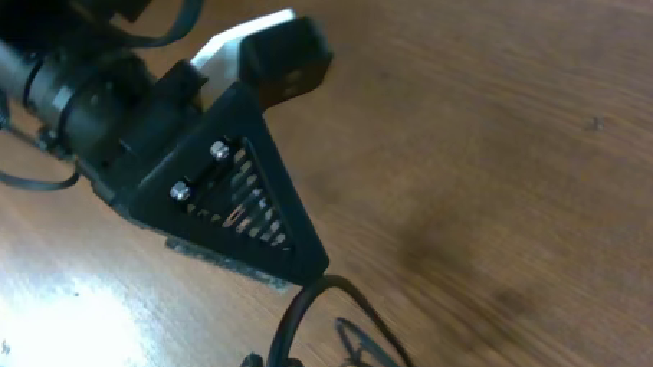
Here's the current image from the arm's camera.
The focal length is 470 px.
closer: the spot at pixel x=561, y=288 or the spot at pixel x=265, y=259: spot at pixel x=265, y=259
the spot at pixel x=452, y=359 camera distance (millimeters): 312
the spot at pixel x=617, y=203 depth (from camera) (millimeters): 321
